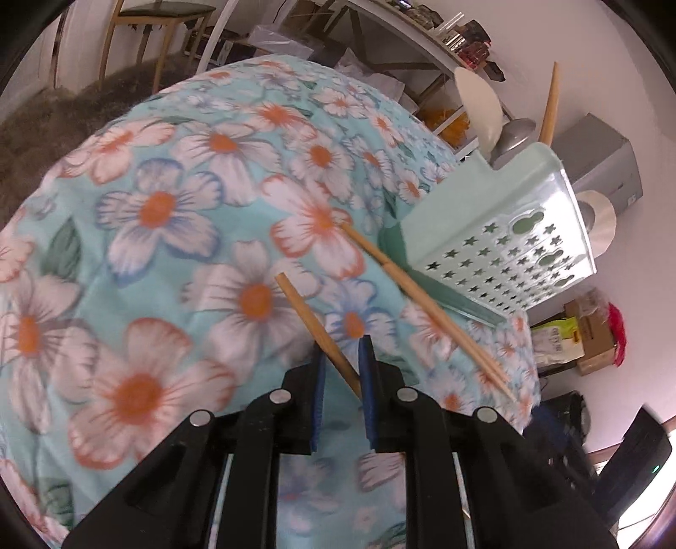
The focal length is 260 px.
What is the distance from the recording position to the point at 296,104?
190mm

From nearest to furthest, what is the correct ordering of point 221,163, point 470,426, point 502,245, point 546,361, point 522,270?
point 470,426 → point 221,163 → point 502,245 → point 522,270 → point 546,361

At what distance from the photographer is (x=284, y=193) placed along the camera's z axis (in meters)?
0.136

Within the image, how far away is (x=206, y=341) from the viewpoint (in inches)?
3.54

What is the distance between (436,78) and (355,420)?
193.8 centimetres

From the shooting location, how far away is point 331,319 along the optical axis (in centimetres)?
12.7

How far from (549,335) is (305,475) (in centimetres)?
161.8

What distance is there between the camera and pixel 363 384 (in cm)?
8.8

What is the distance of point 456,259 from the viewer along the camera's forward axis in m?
0.159

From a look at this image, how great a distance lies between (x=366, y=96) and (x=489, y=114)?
226mm

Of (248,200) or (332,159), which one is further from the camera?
(332,159)

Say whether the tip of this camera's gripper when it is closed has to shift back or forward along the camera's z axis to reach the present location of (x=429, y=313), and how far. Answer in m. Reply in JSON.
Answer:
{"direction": "forward", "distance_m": 0.042}

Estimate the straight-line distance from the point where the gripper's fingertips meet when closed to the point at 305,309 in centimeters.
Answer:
3.3

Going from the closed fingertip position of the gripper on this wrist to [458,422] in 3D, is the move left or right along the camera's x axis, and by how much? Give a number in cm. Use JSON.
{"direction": "right", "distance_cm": 3.8}

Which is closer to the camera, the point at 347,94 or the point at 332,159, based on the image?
the point at 332,159

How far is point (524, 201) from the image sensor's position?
4.34 inches

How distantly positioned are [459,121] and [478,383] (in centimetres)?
181.9

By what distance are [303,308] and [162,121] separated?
13.8 centimetres

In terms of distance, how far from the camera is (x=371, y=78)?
997 millimetres

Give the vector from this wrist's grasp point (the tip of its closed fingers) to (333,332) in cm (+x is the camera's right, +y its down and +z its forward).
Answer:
(-0.2, -1.2, -0.5)

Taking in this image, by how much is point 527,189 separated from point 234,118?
0.609ft

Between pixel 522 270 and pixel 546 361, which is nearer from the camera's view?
pixel 522 270

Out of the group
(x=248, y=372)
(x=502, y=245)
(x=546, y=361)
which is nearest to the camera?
(x=248, y=372)

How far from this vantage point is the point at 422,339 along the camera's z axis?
0.531 ft

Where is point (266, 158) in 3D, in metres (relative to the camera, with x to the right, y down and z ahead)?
(-0.042, -0.074, 0.136)

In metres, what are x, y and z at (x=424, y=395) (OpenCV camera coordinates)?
(0.028, 0.035, 0.075)

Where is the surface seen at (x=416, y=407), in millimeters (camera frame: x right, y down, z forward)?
(23, 37, 70)
